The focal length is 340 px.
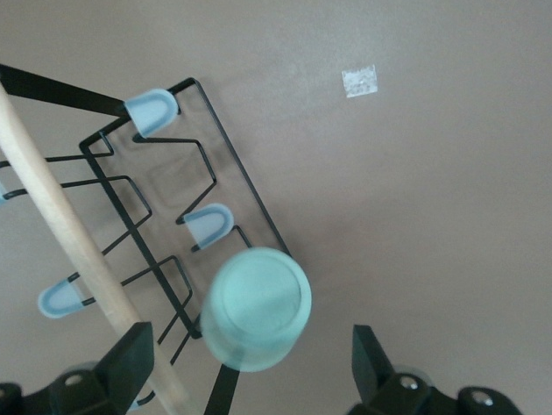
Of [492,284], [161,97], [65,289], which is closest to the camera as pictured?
[161,97]

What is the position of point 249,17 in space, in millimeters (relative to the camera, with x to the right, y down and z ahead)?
(-24, -173, 308)

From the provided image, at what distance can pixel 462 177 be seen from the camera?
1.045 ft

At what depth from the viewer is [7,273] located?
1.208ft

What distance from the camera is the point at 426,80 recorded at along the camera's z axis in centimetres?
30.6

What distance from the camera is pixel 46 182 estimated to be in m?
0.147

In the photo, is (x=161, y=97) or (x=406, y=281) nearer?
(x=161, y=97)

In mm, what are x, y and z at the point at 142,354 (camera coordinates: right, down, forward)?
(-55, 60, 138)

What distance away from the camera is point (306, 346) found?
0.358 meters

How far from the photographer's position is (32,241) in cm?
36.0

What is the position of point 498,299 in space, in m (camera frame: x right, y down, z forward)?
(0.223, 0.093, 0.336)

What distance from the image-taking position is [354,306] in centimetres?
34.7

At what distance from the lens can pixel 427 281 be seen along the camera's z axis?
33.8cm

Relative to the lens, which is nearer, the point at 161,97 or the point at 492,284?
the point at 161,97

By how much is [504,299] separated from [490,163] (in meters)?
0.138

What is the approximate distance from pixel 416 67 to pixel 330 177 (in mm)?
126

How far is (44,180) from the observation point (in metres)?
0.146

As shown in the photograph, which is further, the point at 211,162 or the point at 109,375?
the point at 211,162

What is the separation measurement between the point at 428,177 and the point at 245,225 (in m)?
0.182

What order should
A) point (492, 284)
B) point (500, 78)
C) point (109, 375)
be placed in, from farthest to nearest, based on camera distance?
point (492, 284), point (500, 78), point (109, 375)

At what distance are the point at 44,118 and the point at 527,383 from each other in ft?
1.846

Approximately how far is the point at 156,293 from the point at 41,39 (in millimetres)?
272

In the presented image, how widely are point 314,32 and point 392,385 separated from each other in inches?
11.61
